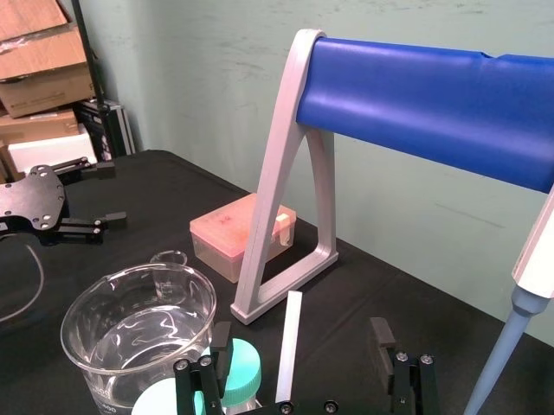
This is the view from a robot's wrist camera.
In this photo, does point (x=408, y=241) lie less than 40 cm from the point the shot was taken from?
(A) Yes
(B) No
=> B
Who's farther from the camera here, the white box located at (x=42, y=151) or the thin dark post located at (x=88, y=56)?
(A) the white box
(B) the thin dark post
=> A
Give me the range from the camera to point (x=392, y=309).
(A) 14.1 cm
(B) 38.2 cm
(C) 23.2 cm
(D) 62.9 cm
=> B
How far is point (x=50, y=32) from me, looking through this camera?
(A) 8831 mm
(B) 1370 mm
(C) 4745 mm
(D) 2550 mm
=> B
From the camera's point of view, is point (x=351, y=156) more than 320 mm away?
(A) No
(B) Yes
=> B
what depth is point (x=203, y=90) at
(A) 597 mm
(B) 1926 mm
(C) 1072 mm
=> C
